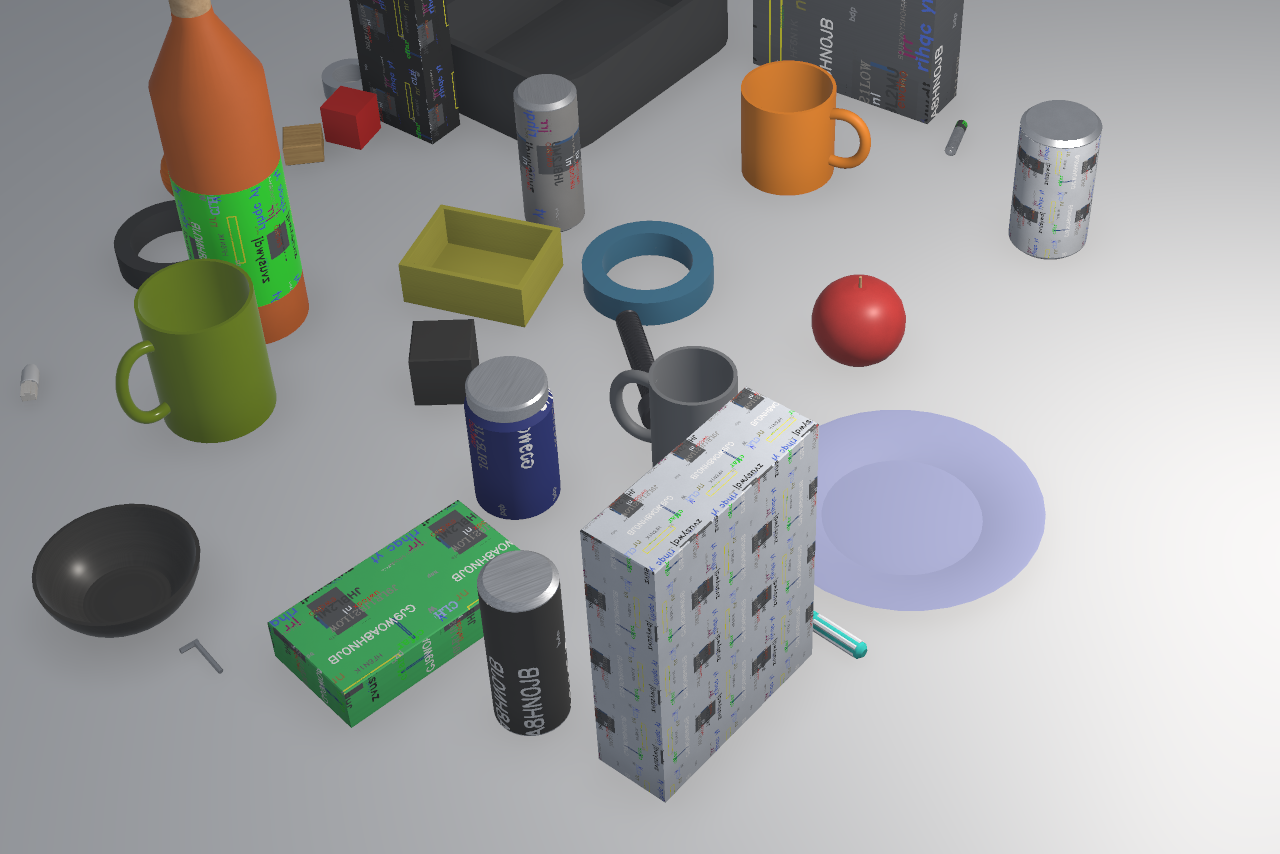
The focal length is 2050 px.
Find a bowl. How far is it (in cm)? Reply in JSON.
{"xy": [117, 570], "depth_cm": 150.6}
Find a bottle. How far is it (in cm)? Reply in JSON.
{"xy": [227, 160], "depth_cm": 156.7}
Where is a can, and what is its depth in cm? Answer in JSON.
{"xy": [1054, 179], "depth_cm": 167.4}
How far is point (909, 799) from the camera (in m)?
1.337
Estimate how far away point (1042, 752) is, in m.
1.360
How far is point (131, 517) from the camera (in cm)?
150.7
